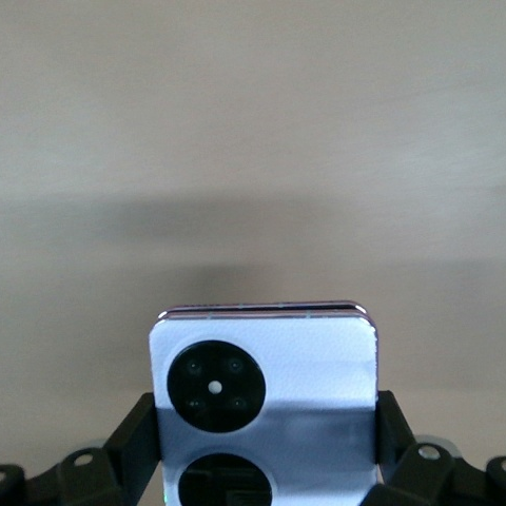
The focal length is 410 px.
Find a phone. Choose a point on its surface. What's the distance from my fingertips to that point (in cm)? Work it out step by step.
Where the fingertips would meet: at (268, 403), depth ~ 16.4 cm
Phone: at (266, 387), depth ~ 12.8 cm
Forward = object depth - fingertip depth = 12.8 - 16.4 = -3.6 cm
Right of the fingertips ~ 0.2 cm
Down from the fingertips ~ -1.8 cm
Distance = sqrt(forward**2 + right**2 + down**2) = sqrt((-3.6)**2 + 0.2**2 + (-1.8)**2) = 4.0 cm
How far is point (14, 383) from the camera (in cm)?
30.3
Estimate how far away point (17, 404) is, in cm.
30.5
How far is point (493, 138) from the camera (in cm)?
26.0
